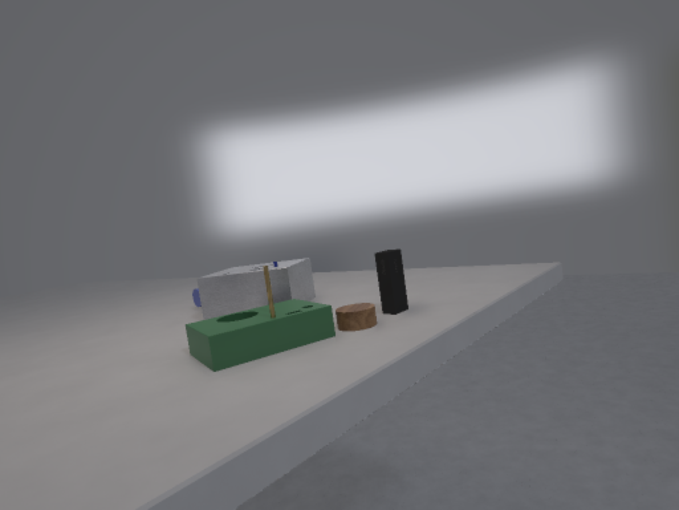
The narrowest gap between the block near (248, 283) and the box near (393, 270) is 136 millimeters.
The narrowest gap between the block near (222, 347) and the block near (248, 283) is 77 millimeters.
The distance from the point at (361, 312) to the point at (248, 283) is 209 millimeters.
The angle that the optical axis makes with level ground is 5°.
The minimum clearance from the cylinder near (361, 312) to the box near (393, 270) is 29 millimeters.
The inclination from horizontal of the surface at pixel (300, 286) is 90°.
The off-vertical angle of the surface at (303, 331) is 0°.
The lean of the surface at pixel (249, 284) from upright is 0°.
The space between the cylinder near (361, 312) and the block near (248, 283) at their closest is 121 millimeters.
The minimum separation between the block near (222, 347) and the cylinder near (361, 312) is 15 millimeters.
